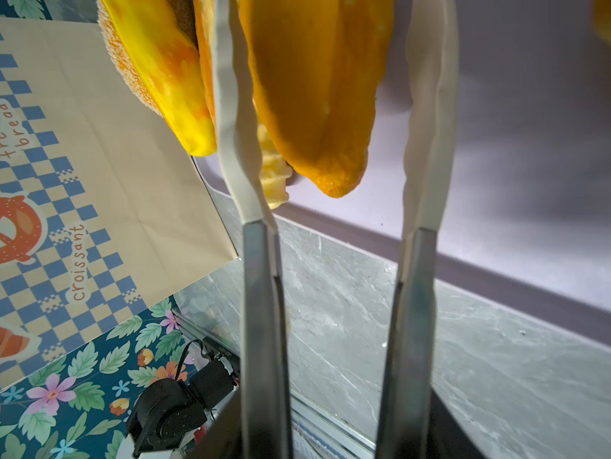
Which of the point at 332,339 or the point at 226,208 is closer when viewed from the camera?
the point at 332,339

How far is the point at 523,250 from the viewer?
0.106 metres

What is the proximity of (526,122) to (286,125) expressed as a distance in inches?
3.66

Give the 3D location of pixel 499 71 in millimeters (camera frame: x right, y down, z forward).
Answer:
(75, -57, 90)

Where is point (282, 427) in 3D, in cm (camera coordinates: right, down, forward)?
(-0.5, 4.5, 6.4)

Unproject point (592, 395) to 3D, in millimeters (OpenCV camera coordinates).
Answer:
(135, 74, 109)

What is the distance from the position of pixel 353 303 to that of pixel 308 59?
0.166 meters

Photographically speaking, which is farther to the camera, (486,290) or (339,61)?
(486,290)

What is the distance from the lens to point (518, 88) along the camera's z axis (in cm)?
8.8

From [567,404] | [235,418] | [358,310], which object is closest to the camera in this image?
[235,418]

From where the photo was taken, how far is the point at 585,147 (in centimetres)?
8.0

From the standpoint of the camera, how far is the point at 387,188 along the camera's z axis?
144 mm

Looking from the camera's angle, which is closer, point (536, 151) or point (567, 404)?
point (536, 151)

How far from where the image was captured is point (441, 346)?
161 mm

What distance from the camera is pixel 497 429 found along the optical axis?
6.01 inches

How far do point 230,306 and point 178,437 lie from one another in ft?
0.639

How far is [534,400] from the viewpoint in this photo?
0.425 ft

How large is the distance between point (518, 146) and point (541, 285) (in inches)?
2.38

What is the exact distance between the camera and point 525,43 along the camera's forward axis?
82 millimetres

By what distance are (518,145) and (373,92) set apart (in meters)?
0.062

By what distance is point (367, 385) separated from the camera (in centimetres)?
23.3

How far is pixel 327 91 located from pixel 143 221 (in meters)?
0.254

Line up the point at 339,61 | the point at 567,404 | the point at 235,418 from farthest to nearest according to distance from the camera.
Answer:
the point at 567,404, the point at 339,61, the point at 235,418
